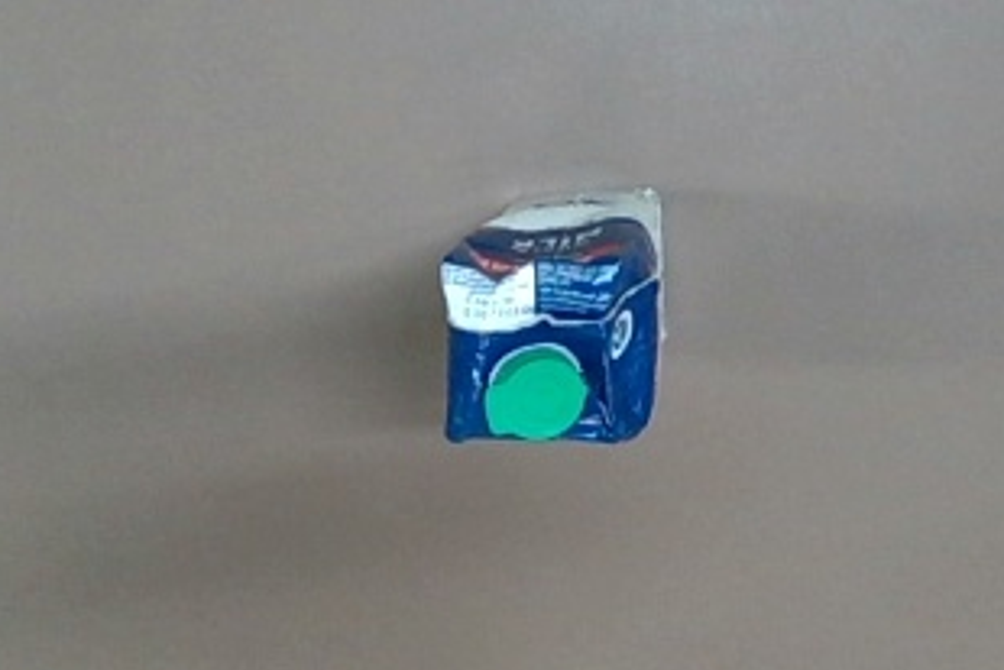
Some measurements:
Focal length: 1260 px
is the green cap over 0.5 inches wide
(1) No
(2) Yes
(2)

